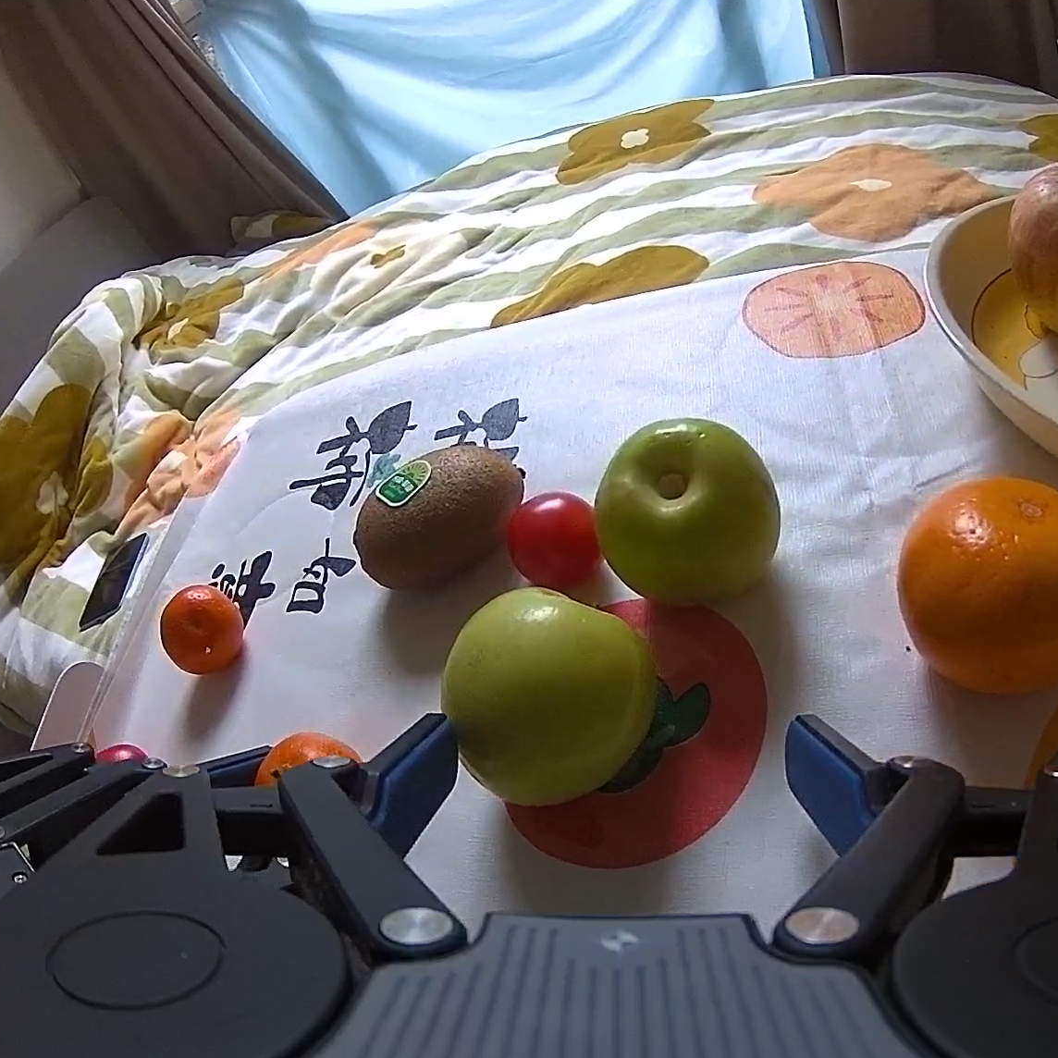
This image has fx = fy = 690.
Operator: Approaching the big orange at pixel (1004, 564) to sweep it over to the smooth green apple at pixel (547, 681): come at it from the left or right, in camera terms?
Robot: Right
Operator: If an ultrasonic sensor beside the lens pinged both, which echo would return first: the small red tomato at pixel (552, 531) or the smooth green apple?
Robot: The smooth green apple
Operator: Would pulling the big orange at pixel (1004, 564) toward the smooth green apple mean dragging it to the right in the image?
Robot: No
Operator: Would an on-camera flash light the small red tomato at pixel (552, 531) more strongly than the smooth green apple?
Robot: No
